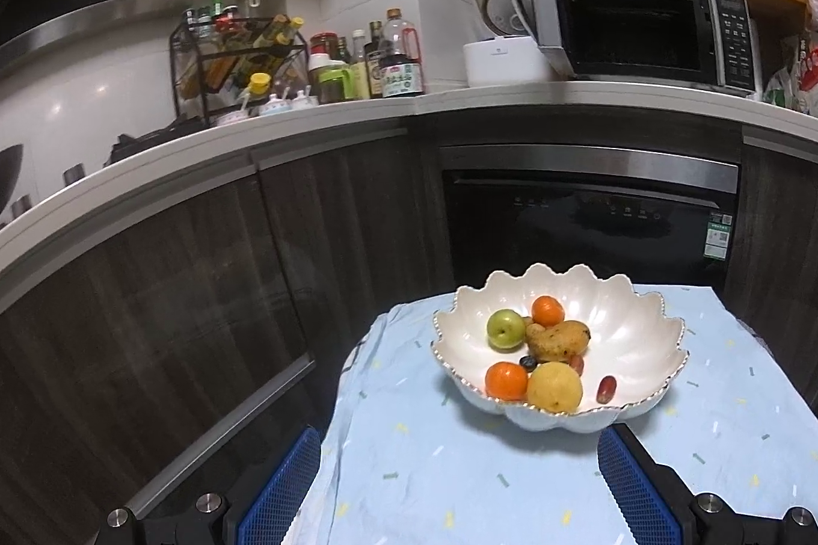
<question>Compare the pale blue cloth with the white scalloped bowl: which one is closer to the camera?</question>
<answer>The pale blue cloth.</answer>
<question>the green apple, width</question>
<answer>4.8 centimetres.</answer>
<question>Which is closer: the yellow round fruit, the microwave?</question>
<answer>The yellow round fruit.</answer>
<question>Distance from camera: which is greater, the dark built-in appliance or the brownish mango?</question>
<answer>The dark built-in appliance.</answer>
